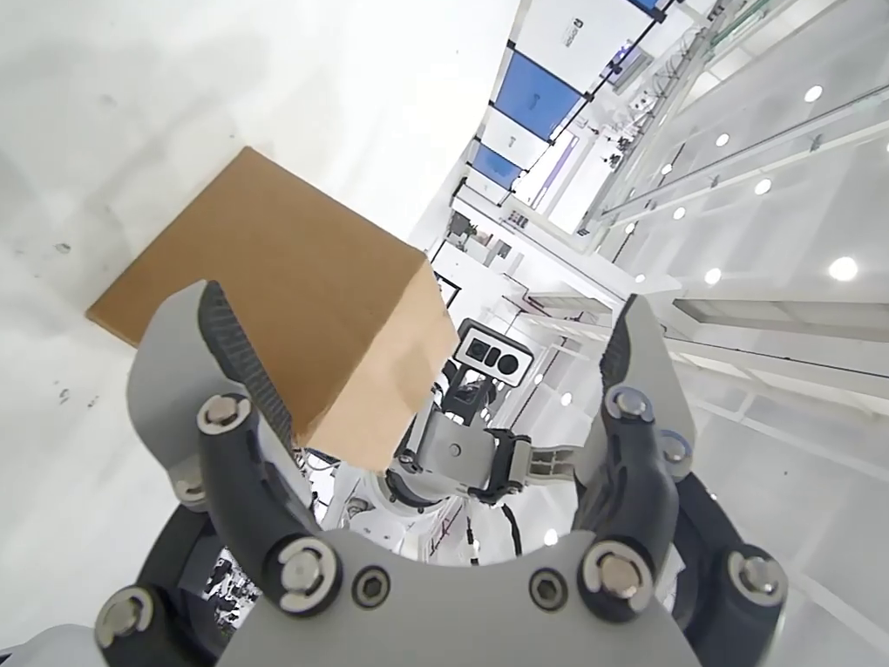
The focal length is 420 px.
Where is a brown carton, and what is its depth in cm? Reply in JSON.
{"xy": [342, 314], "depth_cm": 14.7}
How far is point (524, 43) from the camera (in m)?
3.961
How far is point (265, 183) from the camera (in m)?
0.154
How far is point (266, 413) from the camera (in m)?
0.092
